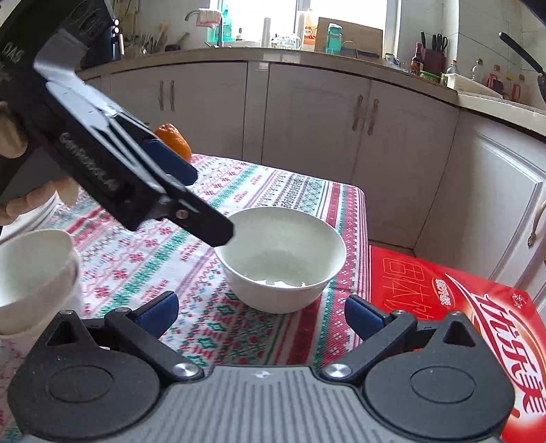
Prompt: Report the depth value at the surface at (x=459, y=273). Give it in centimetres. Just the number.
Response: 29

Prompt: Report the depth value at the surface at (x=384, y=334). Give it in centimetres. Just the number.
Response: 7

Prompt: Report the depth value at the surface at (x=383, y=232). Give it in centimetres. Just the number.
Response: 109

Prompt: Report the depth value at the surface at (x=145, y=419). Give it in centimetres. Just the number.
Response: 3

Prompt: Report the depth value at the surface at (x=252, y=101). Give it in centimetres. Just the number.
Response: 94

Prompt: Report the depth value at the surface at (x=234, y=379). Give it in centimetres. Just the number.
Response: 5

